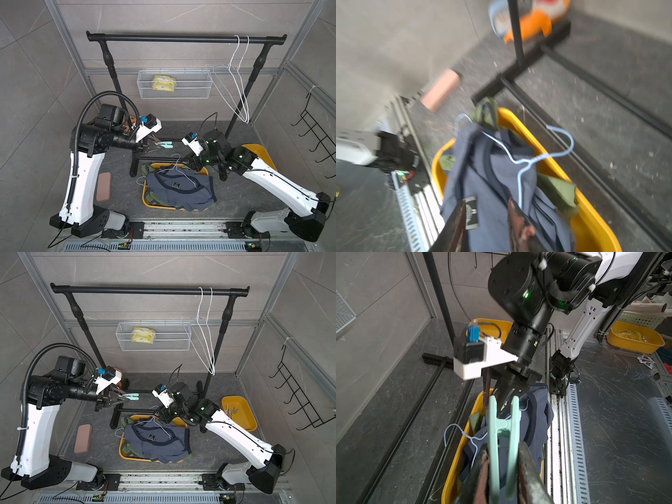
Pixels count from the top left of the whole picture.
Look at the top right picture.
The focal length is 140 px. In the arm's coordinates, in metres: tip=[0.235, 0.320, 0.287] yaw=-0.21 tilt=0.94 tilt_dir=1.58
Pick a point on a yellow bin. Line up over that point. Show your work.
Yellow bin: at (586, 218)
Going straight down, the gripper lands at: (522, 201)
Error right in the image ≈ 0.119 m
Error up in the image ≈ -0.026 m
Image right, in the arm's axes = (cos(yaw), sin(yaw)) = (cos(-0.21), sin(-0.21)) = (0.978, -0.208)
Image up, in the arm's axes = (-sin(yaw), cos(yaw)) = (0.208, 0.978)
Move = error right × image right + error up × image up = 0.119 × (0.978, -0.208) + (-0.026) × (0.208, 0.978) = (0.111, -0.050) m
Goal = tip + move = (0.235, 0.320) + (0.111, -0.050) = (0.346, 0.270) m
Distance to move = √(0.111² + (-0.050)²) = 0.122 m
Lined up to begin with (within 0.02 m)? 0.122 ≥ 0.02, so no
